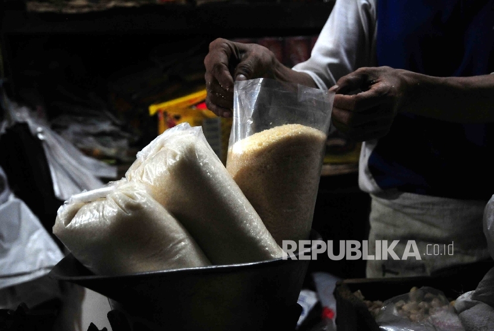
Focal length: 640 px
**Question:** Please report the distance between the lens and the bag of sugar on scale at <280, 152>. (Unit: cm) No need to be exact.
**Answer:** 89cm, roughly.

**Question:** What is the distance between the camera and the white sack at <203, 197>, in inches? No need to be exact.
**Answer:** I'd estimate 32in.

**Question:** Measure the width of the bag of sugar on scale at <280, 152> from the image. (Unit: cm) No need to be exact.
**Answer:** It's about 14cm across.

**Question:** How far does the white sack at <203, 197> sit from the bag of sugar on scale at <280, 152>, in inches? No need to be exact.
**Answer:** It's about 5in.

